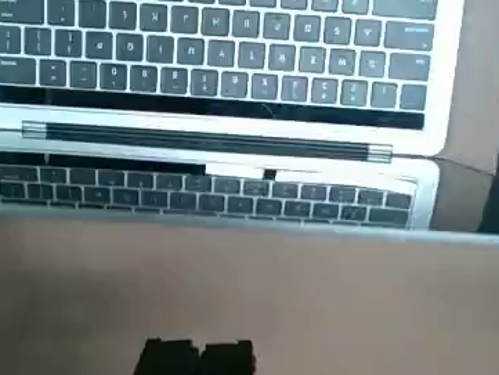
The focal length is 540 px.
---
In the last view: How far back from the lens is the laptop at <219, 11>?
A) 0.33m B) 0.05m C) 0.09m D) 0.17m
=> A
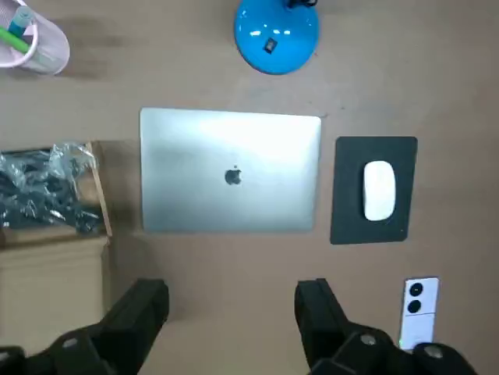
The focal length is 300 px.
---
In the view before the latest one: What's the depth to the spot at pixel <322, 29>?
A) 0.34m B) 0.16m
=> A
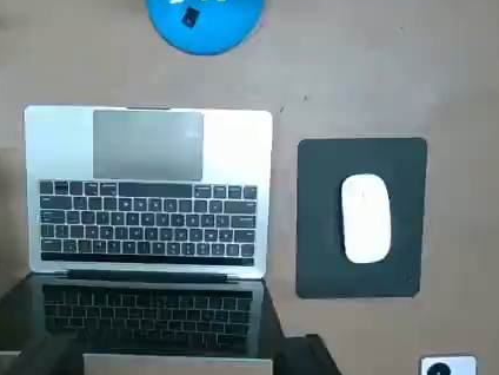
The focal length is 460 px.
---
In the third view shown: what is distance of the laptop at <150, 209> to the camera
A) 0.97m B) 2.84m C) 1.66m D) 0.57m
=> D
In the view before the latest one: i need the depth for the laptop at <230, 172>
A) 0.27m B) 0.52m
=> B
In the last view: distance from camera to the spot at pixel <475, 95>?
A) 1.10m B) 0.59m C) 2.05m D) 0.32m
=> B
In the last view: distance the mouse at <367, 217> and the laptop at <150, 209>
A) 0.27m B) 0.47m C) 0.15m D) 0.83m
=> A
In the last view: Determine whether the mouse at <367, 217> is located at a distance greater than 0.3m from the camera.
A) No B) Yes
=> B
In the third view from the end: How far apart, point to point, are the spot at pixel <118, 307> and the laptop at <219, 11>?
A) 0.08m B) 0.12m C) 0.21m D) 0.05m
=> C
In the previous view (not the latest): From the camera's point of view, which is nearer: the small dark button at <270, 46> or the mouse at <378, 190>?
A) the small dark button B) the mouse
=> A
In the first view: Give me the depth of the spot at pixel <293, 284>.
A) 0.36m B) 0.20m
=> A
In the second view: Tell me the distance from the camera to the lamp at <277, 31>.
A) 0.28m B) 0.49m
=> B
